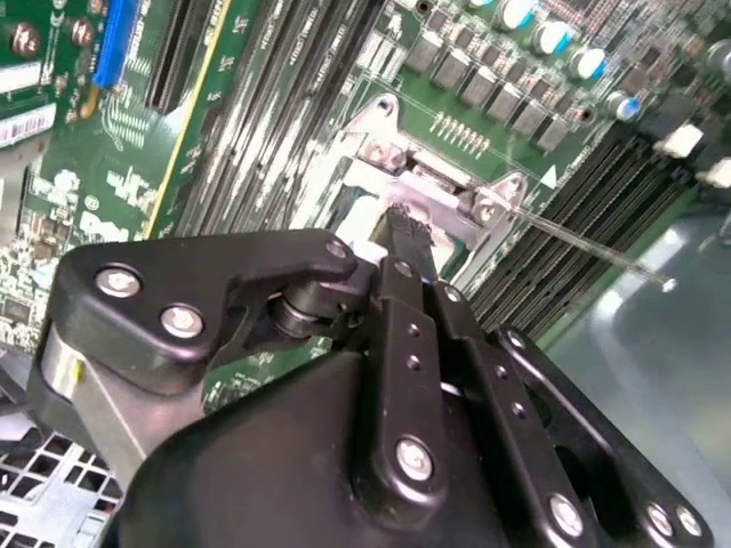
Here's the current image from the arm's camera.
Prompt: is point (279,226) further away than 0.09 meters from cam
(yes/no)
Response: Yes

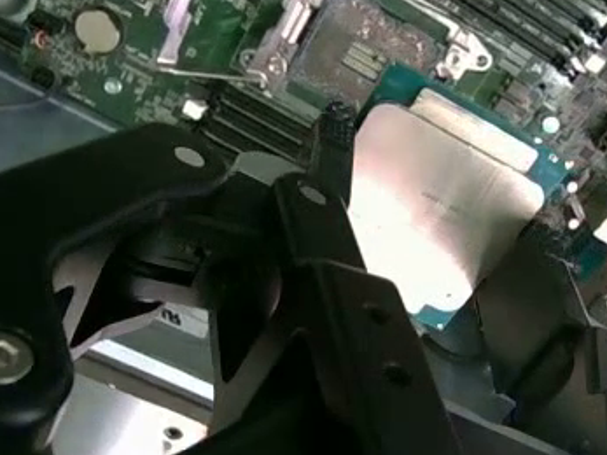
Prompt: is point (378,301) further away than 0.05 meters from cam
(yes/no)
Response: Yes

